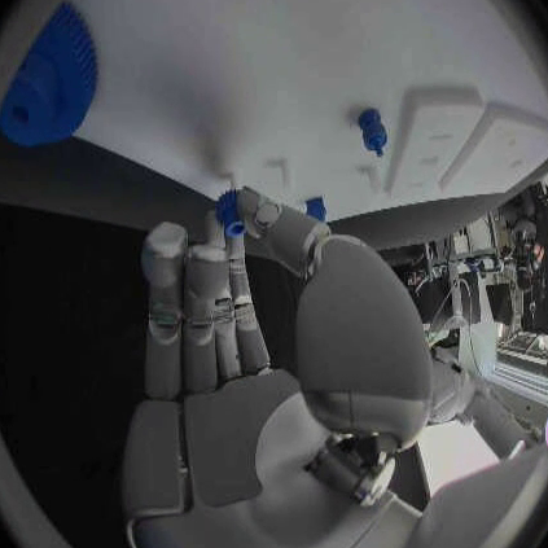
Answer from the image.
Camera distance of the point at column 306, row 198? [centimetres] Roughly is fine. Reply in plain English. The distance from the camera to the point at column 306, row 198 is 18 centimetres.
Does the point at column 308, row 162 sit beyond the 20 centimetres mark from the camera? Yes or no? no
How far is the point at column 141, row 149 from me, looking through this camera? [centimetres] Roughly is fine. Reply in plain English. From the look of it, the point at column 141, row 149 is 8 centimetres from the camera.
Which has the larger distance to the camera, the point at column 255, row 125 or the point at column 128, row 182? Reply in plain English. Between the point at column 255, row 125 and the point at column 128, row 182, the object deeper in the scene is the point at column 128, row 182.
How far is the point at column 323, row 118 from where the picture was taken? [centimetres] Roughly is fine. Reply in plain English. The distance from the camera to the point at column 323, row 118 is 8 centimetres.
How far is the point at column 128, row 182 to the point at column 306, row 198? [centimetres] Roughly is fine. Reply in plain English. The 3D distance between the point at column 128, row 182 and the point at column 306, row 198 comes to 17 centimetres.
